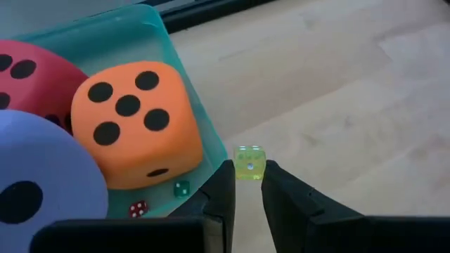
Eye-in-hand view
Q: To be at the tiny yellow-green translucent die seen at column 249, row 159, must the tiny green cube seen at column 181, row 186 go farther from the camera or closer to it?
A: closer
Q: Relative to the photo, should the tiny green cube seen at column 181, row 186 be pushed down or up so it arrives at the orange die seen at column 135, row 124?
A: up
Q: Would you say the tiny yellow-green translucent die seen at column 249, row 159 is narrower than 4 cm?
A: yes
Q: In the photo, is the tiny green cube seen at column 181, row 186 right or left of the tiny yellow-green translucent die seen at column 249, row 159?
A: left
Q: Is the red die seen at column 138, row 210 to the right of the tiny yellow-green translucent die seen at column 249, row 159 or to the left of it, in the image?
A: left
